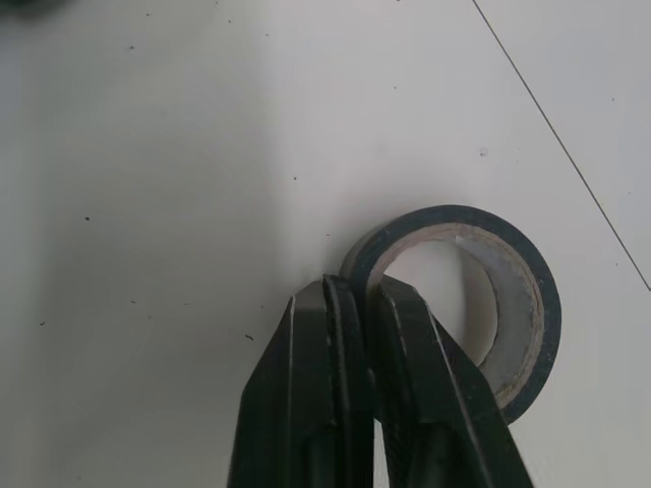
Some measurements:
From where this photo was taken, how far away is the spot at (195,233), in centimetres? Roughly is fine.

about 10 cm

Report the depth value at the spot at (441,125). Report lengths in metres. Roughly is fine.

about 0.12 m

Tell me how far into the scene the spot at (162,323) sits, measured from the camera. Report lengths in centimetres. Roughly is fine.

about 9 cm

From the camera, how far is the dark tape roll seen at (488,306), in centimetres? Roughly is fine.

about 11 cm

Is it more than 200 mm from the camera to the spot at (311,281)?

nope

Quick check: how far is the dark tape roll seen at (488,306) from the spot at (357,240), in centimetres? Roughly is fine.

about 4 cm

